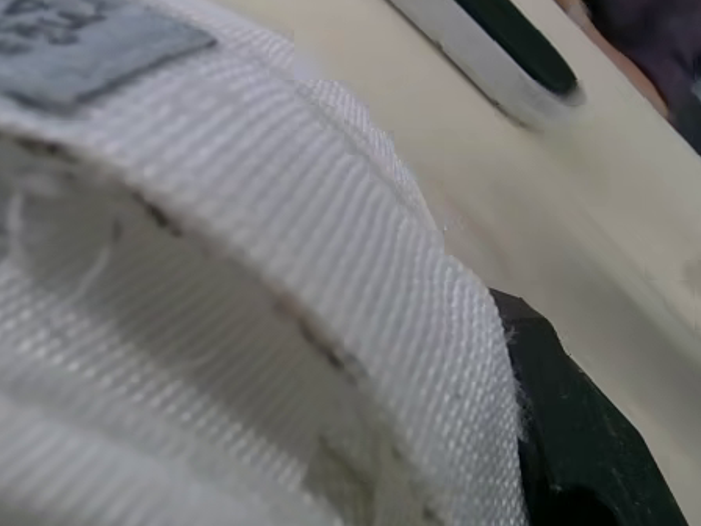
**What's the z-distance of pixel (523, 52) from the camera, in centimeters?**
31.5 cm

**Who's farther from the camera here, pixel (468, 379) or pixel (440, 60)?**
pixel (440, 60)

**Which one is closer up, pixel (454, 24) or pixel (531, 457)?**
pixel (531, 457)

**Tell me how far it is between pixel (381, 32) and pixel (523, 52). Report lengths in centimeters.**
8.3 cm

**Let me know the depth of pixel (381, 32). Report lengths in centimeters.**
27.8 cm

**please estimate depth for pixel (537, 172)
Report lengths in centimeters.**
30.6 cm

